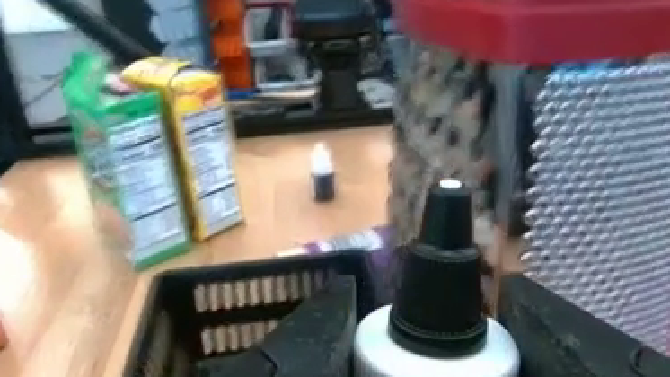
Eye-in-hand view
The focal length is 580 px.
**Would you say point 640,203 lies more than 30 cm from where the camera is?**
no

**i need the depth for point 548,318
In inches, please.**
Approximately 3.2 in.

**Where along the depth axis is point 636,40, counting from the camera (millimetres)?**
Estimated at 154 mm.

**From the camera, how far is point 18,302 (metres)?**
0.390 m.

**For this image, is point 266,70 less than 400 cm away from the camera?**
yes

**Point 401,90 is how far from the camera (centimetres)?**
Estimated at 23.1 cm.

